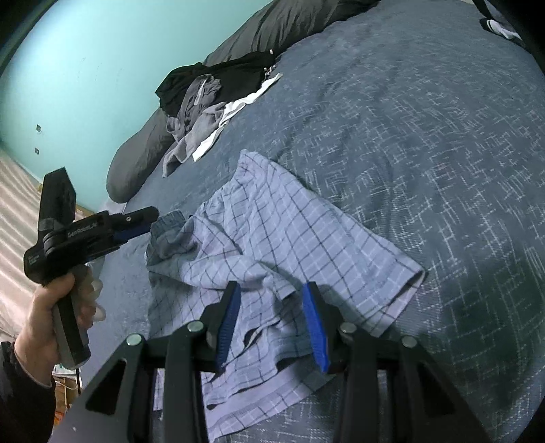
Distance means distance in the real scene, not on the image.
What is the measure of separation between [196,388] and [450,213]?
14.8 cm

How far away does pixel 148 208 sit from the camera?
0.204 meters

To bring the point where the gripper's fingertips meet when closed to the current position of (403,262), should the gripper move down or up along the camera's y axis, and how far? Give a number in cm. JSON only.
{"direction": "up", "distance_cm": 2.1}

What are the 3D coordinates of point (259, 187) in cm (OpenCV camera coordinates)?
(-1.3, -4.7, 20.8)

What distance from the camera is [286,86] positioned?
34.3 centimetres

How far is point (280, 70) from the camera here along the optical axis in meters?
0.450

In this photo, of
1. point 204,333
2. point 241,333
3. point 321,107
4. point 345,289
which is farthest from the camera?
point 321,107

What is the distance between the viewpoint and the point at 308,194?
15.8 cm

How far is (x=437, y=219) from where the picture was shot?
0.096 meters

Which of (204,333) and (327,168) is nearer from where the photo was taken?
(204,333)

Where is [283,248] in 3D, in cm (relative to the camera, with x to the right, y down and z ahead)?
(0.8, 1.1, 16.0)

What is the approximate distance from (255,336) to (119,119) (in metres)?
1.457

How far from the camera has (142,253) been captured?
418 mm

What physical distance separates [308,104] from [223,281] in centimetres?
25.2

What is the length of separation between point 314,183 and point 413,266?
112mm

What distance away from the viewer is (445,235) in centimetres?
8.9

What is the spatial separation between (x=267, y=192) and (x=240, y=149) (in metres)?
0.161

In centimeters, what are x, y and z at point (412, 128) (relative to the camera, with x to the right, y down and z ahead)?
(11.8, -8.8, 13.1)

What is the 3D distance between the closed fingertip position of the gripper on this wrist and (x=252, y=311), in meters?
0.034

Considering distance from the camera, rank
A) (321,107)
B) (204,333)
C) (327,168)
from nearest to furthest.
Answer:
(204,333), (327,168), (321,107)

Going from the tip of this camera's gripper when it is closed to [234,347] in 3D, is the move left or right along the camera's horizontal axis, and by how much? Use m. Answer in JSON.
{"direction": "left", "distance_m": 0.031}

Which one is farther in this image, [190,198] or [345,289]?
[190,198]

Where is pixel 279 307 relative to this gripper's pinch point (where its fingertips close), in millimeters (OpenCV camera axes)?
(3, 14, 9)

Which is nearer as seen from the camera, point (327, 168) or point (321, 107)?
point (327, 168)

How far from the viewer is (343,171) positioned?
16.3cm

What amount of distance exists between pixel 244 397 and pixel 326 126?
0.872 feet

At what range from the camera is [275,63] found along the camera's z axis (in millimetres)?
531
